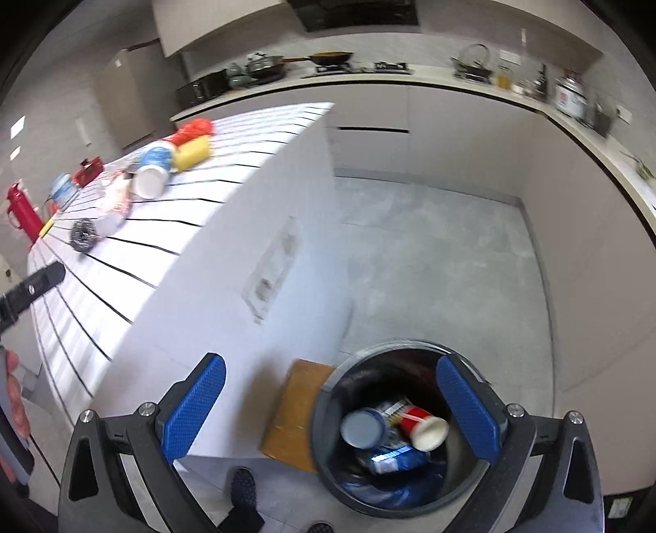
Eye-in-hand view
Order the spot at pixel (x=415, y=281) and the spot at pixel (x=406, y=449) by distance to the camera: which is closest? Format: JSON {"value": "spot at pixel (x=406, y=449)"}
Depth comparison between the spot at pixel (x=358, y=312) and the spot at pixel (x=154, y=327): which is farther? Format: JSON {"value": "spot at pixel (x=358, y=312)"}
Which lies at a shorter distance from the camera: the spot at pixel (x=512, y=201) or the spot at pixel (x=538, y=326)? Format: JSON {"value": "spot at pixel (x=538, y=326)"}
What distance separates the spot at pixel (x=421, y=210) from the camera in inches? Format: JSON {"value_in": 58.1}
